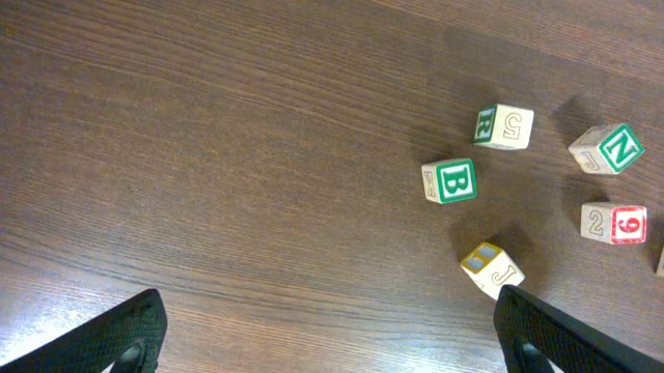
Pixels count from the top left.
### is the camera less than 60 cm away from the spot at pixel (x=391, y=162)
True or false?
true

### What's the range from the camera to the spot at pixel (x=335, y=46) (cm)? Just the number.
27.2

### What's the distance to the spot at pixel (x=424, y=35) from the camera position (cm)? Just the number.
27.7

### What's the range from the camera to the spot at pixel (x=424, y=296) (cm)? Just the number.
29.3

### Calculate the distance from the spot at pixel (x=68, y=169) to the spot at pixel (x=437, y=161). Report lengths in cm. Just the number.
29.6

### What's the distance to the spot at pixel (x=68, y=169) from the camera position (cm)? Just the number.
26.2

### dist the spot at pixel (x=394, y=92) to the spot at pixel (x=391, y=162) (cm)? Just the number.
5.7

